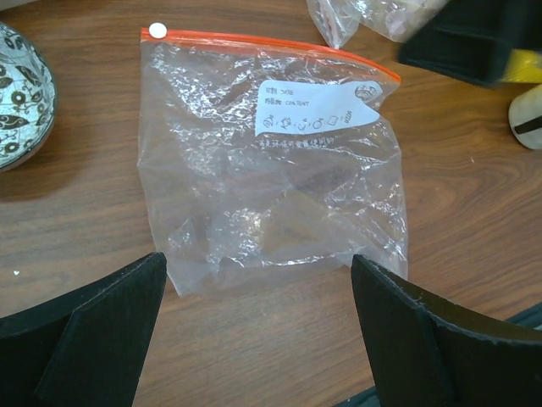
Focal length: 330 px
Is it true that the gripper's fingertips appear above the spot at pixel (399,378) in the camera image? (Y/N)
Y.
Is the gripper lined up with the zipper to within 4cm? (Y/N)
N.
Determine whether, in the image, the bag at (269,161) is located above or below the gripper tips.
Above.
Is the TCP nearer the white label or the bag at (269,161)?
The bag.
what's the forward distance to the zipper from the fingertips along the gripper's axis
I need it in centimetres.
25.9cm.
